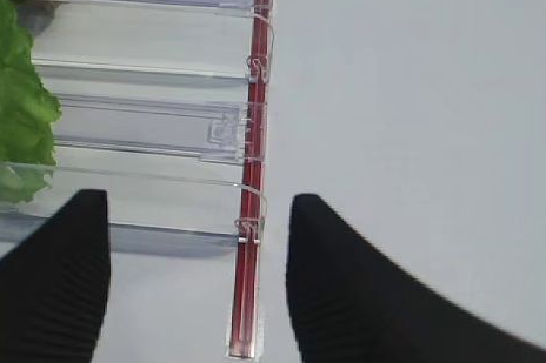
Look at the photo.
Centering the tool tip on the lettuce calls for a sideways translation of 89 mm left.
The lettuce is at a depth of 268 mm.
